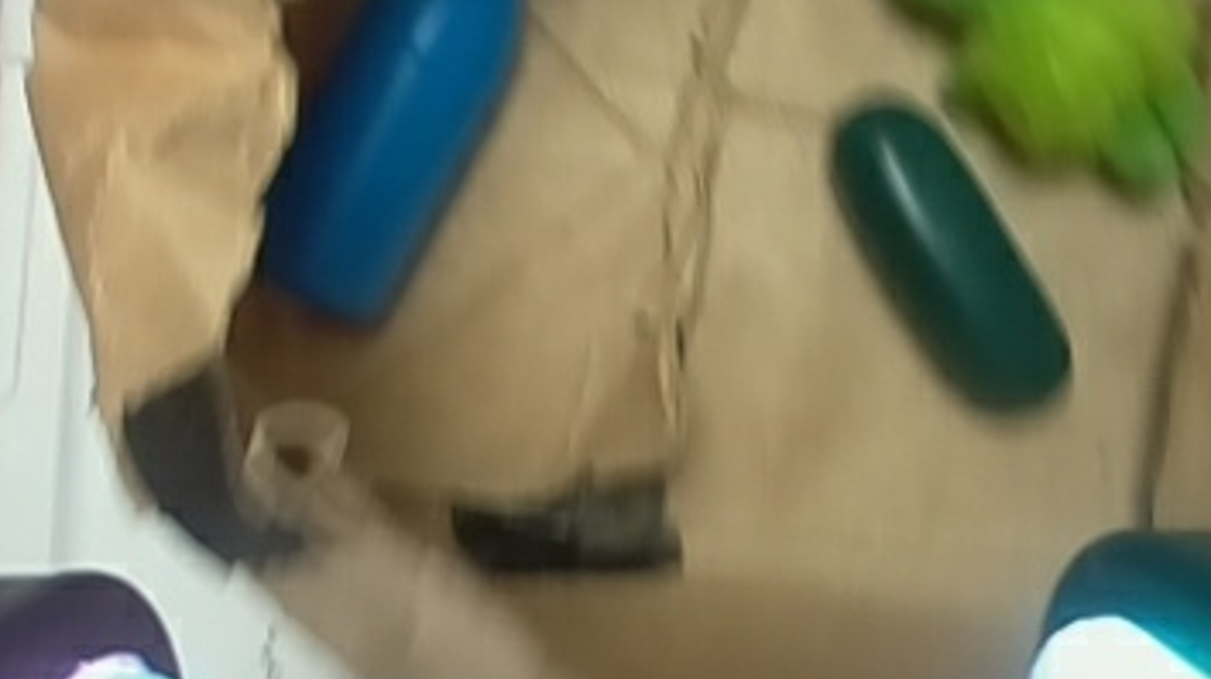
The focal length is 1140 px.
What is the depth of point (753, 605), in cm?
22.9
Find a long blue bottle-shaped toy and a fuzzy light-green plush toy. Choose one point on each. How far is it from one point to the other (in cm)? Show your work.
Long blue bottle-shaped toy: at (396, 121), depth ~ 22.3 cm
Fuzzy light-green plush toy: at (1075, 25), depth ~ 20.5 cm
Difference across the image ~ 12.8 cm
Depth difference = 22.3 - 20.5 = 1.8 cm
Straight-line distance = sqrt(difference across the image**2 + depth difference**2) = sqrt(12.8**2 + 1.8**2) = 12.9 cm
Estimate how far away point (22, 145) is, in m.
0.269
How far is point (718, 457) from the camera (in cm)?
24.3
